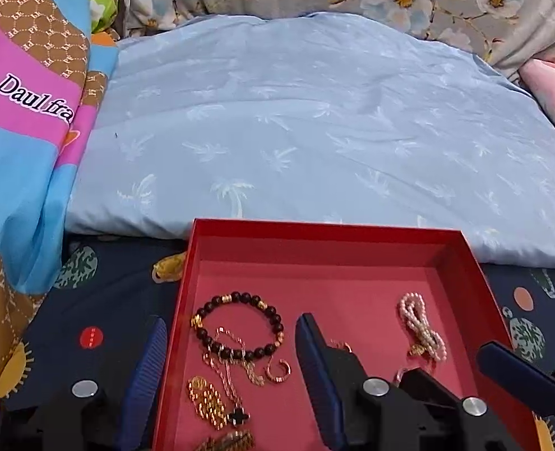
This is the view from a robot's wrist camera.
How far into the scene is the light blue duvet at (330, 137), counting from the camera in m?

0.413

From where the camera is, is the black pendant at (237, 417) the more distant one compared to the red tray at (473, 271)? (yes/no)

No

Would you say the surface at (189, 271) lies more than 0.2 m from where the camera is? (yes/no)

Yes

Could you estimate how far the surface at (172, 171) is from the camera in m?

0.325

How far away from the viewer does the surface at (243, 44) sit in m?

0.700

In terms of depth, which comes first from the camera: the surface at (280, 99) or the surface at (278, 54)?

surface at (280, 99)

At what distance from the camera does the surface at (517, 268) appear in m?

0.333

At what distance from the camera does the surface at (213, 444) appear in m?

0.173

